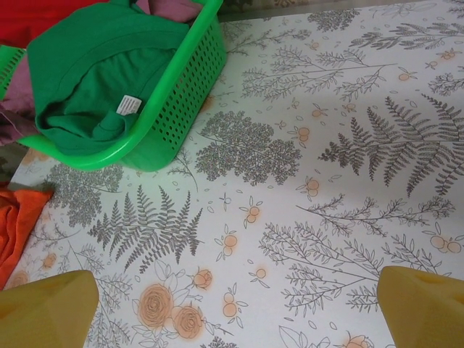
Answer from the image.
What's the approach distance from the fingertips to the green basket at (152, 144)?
About 20.5 cm, forward only.
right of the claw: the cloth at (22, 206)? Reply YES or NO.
NO.
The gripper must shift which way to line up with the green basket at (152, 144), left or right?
For the green basket at (152, 144), it's left.
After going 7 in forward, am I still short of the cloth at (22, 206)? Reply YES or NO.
YES.
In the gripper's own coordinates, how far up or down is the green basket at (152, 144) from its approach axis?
Shift 2.3 cm down.
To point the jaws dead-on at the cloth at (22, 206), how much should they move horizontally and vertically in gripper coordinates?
The gripper should go 28.2 cm left and 12.6 cm down.
